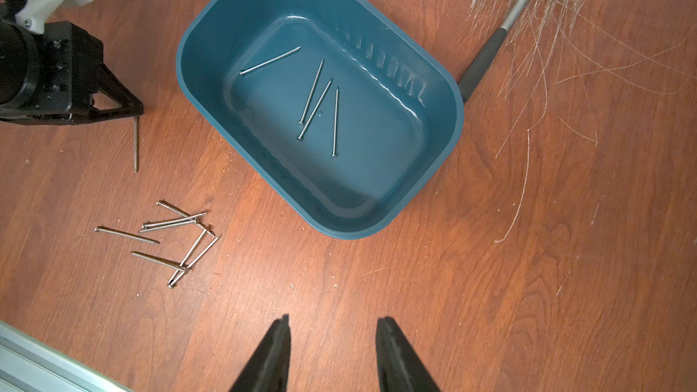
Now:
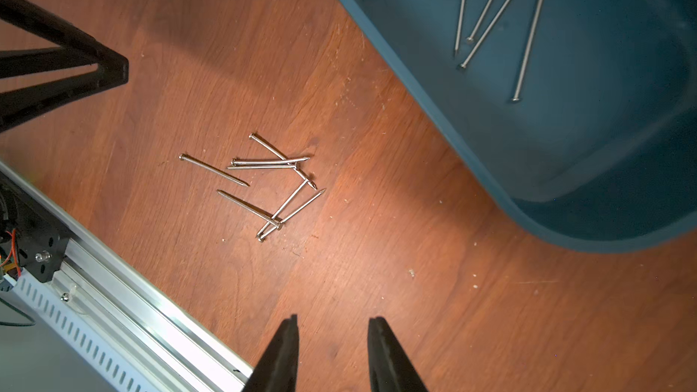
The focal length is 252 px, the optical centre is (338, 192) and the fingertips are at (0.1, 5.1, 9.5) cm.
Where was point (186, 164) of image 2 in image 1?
[102, 235]
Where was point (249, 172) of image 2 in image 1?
[159, 232]
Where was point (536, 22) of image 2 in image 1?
[337, 109]
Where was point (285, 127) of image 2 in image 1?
[186, 192]
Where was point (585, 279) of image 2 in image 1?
[398, 262]
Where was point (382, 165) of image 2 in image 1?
[260, 209]
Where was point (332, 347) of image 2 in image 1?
[240, 367]
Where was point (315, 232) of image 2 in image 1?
[216, 270]
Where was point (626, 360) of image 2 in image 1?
[433, 313]
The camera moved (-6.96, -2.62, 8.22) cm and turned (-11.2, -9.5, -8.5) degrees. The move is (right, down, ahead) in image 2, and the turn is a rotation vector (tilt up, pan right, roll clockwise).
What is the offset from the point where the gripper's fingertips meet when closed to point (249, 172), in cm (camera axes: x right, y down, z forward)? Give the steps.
Same point in image 1: (159, 232)
Lens distortion: small
With the camera's turn undone = (159, 232) rotated by (11.2, 9.5, 8.5) degrees = (216, 160)
Shift in x = 216 - 249 = -33 px
Pixels from centre = 216 - 338 = -122 px
Depth = (focal length · move right - pixels from centre · move ahead) / shift = (252 · (-6.96) - (-122) · 8.22) / (-33) = (-1753.92 - (-1002.84)) / (-33) = -751.08 / (-33) = 22.8 cm
Right of the camera = (x - centre x) · depth / focal length = (249 - 338) · 22.8 / 252 = -8.1 cm
Down from the camera = (y - centre y) · depth / focal length = (172 - 192) · 22.8 / 252 = -1.8 cm
From the fingertips = (right, down, depth) - fingertips = (-8.1, -1.8, 22.8) - (0.1, 5.1, 9.5) = (-8.2, -6.9, 13.3) cm
Is that point where the fingertips would close? no
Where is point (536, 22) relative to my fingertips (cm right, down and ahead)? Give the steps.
Same point in image 1: (337, 109)
Lens distortion: small
With the camera's turn undone = (337, 109) rotated by (11.2, 9.5, 8.5) degrees = (399, 52)
Shift in x = 399 - 536 = -137 px
Pixels from centre = 399 - 338 = 61 px
Depth = (focal length · move right - pixels from centre · move ahead) / shift = (252 · (-6.96) - 61 · 8.22) / (-137) = (-1753.92 - 501.42) / (-137) = -2255.34 / (-137) = 16.5 cm
Right of the camera ≈ 13.0 cm
Down from the camera ≈ -10.5 cm
From the fingertips = (right, down, depth) - fingertips = (13.0, -10.5, 16.5) - (0.1, 5.1, 9.5) = (12.9, -15.6, 7.0) cm
Is that point where the fingertips would close? no
